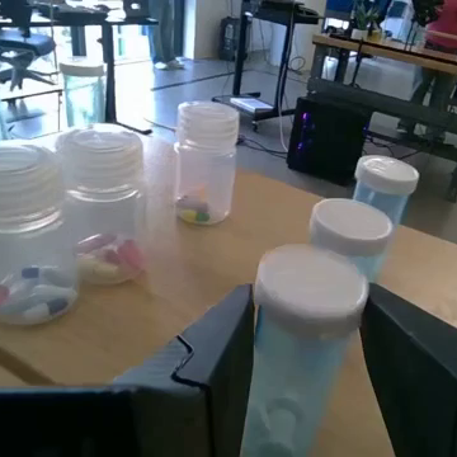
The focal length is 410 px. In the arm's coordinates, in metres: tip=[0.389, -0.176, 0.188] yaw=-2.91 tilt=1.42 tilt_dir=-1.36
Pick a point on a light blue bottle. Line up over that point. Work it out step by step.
Light blue bottle: at (296, 333)
Spot straight below the gripper: (312, 299)
Error right in the image ≈ -0.007 m
Error up in the image ≈ -0.020 m
Image right, in the arm's axes = (cos(yaw), sin(yaw)) = (cos(-2.91), sin(-2.91)) = (-0.973, -0.230)
Image up, in the arm's axes = (-sin(yaw), cos(yaw)) = (0.230, -0.973)
Move = error right × image right + error up × image up = -0.007 × (-0.973, -0.230) + (-0.020) × (0.230, -0.973) = (0.002, 0.021) m
Goal = tip + move = (0.389, -0.176) + (0.002, 0.021) = (0.391, -0.155) m
Length of the move = √(0.002² + 0.021²) = 0.021 m
Lined up before moving (within 0.02 m)? 0.021 ≥ 0.02, so no
